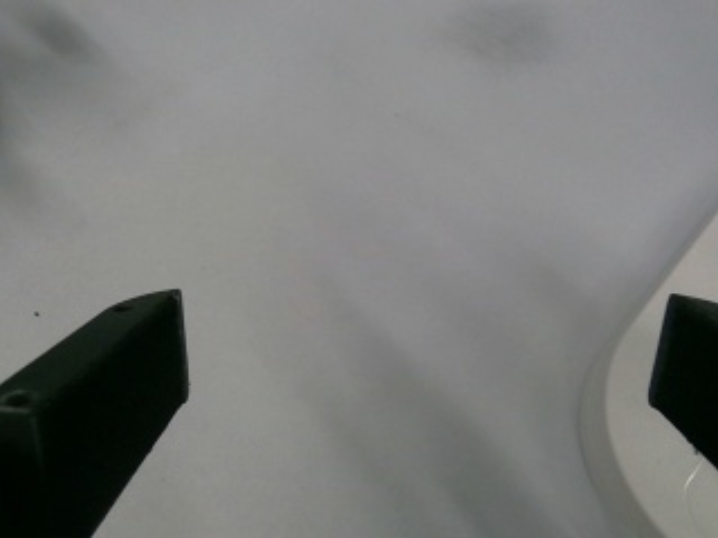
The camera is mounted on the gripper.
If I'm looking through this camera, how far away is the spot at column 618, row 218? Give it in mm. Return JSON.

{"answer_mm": 212}

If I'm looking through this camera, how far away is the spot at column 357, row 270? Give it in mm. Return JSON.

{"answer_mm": 218}

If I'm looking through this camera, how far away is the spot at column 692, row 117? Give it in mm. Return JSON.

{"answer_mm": 231}

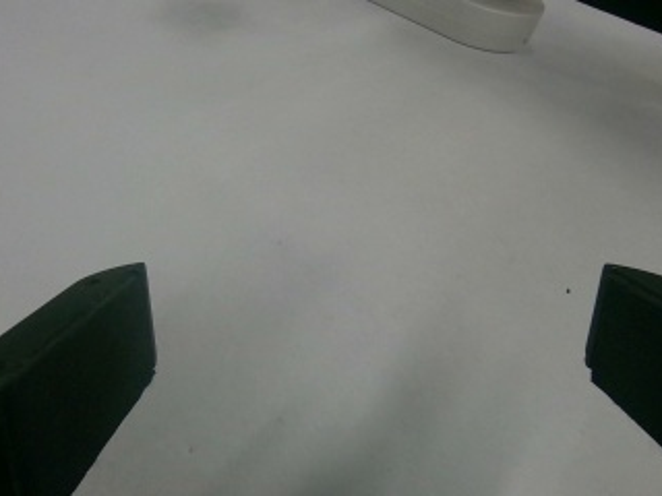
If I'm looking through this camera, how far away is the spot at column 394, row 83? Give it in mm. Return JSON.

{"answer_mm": 297}

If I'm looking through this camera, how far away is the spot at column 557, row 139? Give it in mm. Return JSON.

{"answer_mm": 290}

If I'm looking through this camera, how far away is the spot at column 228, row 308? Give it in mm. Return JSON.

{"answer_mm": 165}

